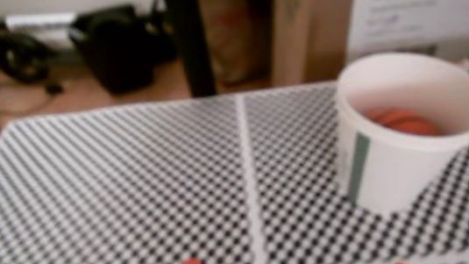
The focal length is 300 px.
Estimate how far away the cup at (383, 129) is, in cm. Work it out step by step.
True size ≈ 11.2 cm
Opposite edges: (339, 174), (451, 64)
Apparent size = √((451 - 339)² + (174 - 64)²) = 157 px
Depth = focal length · true size / apparent size = 300 · 11.2 / 157 = 21.4 cm
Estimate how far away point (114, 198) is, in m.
0.261
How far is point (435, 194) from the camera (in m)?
0.244
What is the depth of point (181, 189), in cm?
26.2
